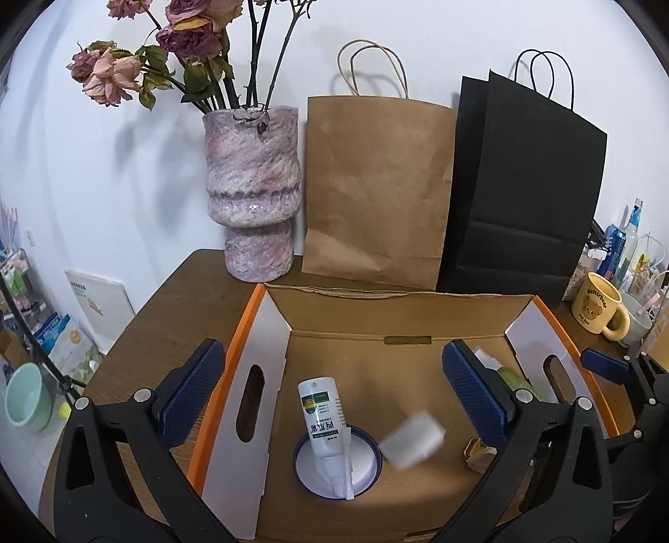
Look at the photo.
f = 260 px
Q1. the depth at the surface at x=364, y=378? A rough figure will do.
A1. 9 inches

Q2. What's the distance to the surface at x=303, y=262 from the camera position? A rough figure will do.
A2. 15 inches

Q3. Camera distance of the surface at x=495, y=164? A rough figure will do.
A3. 10 inches

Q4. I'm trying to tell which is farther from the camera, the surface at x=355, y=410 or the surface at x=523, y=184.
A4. the surface at x=523, y=184

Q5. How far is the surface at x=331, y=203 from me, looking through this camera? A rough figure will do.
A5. 14 inches

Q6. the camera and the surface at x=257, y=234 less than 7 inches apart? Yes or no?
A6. no

